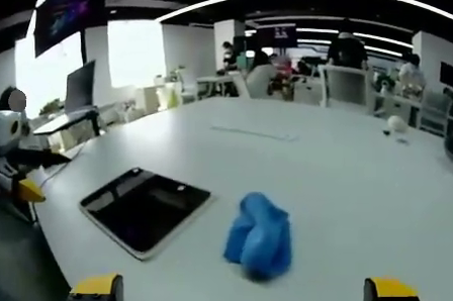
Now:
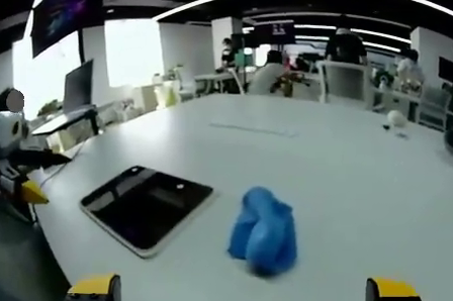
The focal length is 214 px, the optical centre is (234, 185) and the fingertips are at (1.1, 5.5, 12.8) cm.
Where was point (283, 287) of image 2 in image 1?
[279, 291]
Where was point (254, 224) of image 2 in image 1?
[250, 229]
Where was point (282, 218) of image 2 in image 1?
[279, 224]
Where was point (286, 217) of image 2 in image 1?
[282, 223]
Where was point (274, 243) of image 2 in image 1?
[270, 248]
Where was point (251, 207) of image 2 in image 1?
[247, 212]
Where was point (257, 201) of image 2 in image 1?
[254, 206]
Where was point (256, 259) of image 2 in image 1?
[252, 263]
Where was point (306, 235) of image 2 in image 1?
[303, 239]
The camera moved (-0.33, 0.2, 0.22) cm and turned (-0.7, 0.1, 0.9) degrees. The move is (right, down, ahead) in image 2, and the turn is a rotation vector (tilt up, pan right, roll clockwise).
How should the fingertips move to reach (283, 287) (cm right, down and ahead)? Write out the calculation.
In image 1: (279, 291)
Lens distortion: too large to triangulate
Estimated depth ≈ 19.7 cm
Right of the camera ≈ 5.0 cm
Down from the camera ≈ 10.5 cm
Offset = (right, down, depth) − fingertips = (5.0, 10.5, 19.7) − (1.1, 5.5, 12.8) = (3.9, 5.0, 6.9) cm
Between the fingers? no
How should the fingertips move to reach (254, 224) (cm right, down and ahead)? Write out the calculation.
In image 1: (250, 229)
Lens distortion: small
Without the rotation = (250, 229) rotated by (0.7, -0.1, -0.9) degrees = (250, 226)
Disparity in x = 250 − 254 = -4 px, too small to triangulate
Estimated depth ≈ 25.7 cm
Right of the camera = (x − centre x) × depth / focal length = (254 − 234) × 25.7 / 214 = 2.4 cm
Down from the camera = (y − centre y) × depth / focal length = (224 − 185) × 25.7 / 214 = 4.7 cm
Offset = (right, down, depth) − fingertips = (2.4, 4.7, 25.7) − (1.1, 5.5, 12.8) = (1.3, -0.8, 12.9) cm
Between the fingers? no
